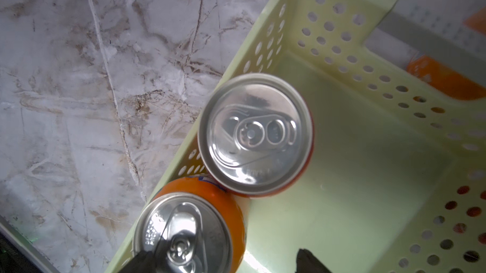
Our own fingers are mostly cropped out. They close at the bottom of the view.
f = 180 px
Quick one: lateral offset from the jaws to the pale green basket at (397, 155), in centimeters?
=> Probably 16.7 cm to the right.
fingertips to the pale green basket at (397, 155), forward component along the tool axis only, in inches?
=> Around 3.8 in forward.
